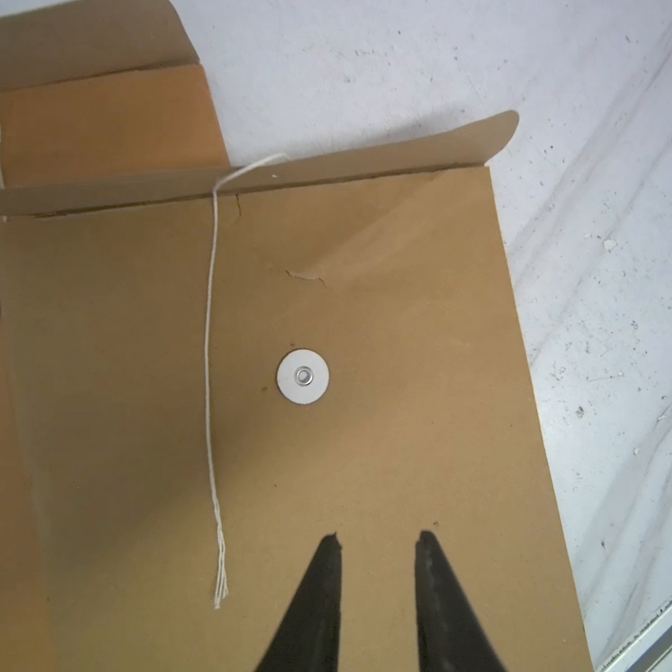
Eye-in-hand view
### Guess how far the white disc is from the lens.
~179 mm

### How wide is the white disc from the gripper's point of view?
~24 mm

